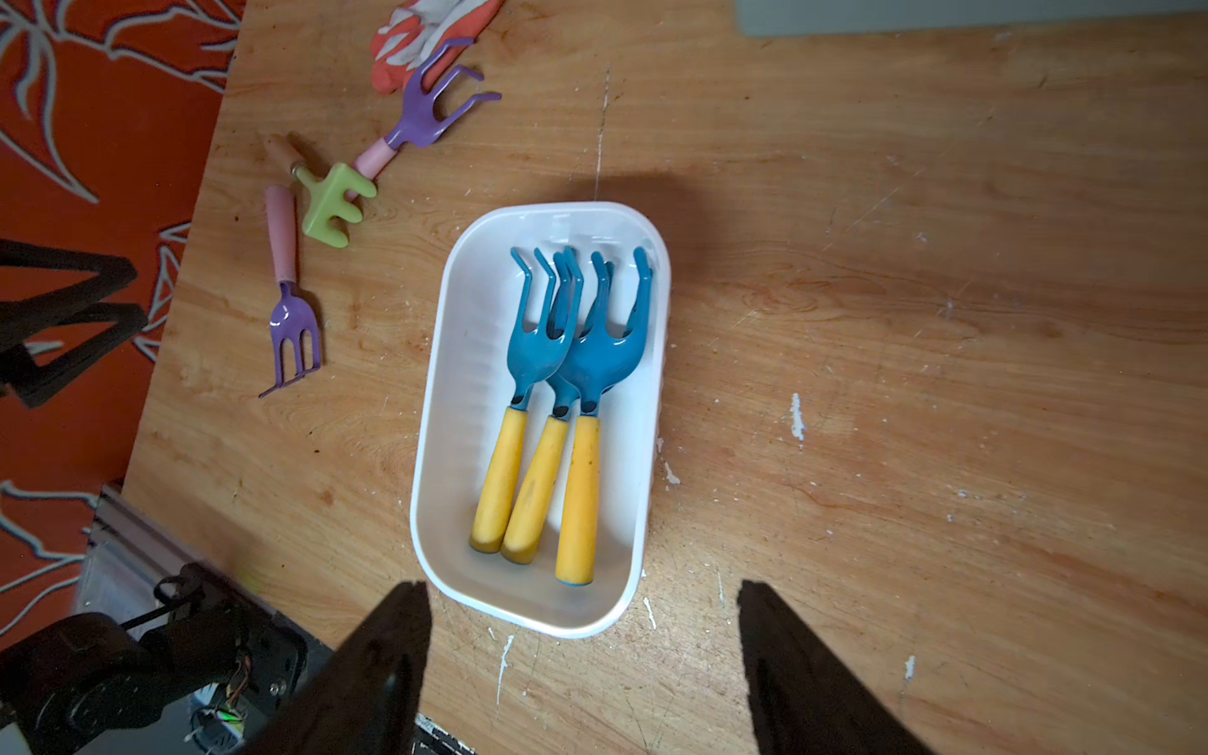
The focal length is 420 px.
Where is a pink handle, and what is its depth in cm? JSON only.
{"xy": [279, 200], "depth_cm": 45.6}
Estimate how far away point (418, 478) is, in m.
0.291
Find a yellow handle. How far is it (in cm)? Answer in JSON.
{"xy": [581, 507], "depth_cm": 27.9}
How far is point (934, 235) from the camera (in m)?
0.258
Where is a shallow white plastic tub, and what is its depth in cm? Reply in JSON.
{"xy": [518, 593], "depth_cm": 27.7}
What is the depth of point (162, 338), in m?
0.539
